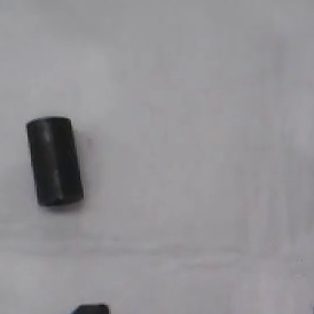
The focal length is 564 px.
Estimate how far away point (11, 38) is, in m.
0.25
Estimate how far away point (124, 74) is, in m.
0.26
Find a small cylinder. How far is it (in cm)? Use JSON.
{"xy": [54, 161], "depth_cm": 22.6}
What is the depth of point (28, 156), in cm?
24.0
